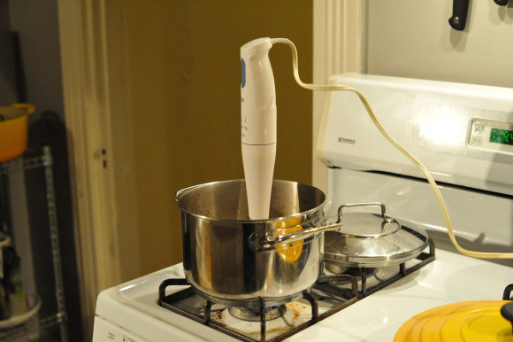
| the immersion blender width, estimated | 0.05 m |
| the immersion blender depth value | 1.46 m |
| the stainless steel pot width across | 0.21 m |
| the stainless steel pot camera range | 1.39 m |
